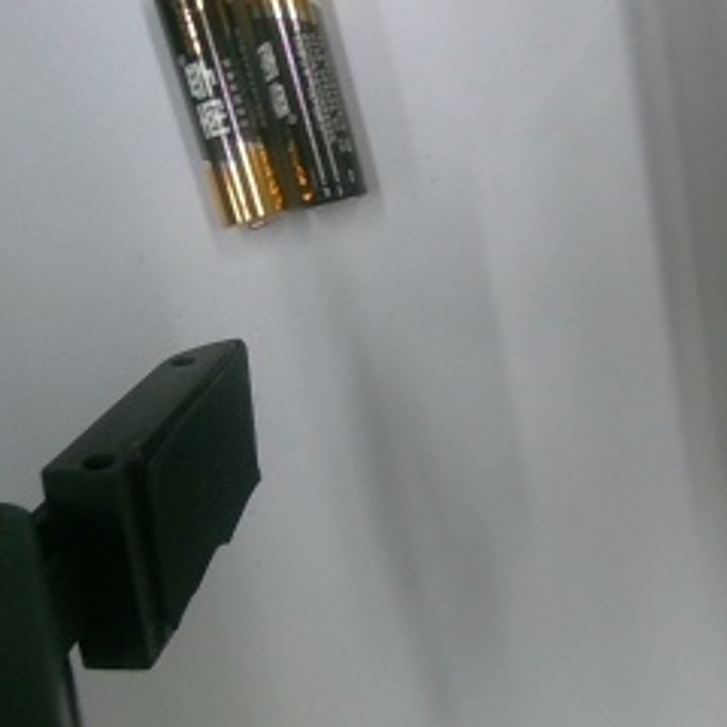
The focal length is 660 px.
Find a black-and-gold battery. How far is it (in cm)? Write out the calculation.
Location: (298, 80)
Edge pixels: (265, 106), (337, 85)
Size in pixels = √((337 - 265)² + (106 - 85)²) = 75 px
Actual size ≈ 1.5 cm
Depth = focal length × actual size / size in pixels = 660 × 1.5 / 75 = 13.2 cm
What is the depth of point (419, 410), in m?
0.155
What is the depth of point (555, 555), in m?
0.168
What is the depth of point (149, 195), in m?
0.139
